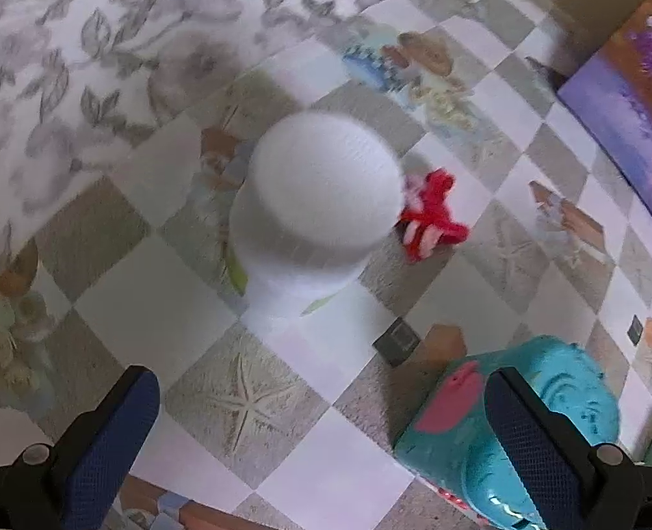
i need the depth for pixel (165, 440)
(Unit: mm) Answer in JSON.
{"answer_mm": 174}
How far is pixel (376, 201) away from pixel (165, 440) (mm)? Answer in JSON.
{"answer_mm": 153}
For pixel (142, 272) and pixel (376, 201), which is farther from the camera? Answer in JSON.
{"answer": "pixel (142, 272)"}
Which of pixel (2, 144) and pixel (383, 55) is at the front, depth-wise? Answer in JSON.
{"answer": "pixel (2, 144)"}
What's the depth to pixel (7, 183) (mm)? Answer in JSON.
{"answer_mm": 184}
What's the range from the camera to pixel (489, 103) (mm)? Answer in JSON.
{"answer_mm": 298}
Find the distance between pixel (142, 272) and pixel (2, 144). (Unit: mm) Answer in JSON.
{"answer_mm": 142}
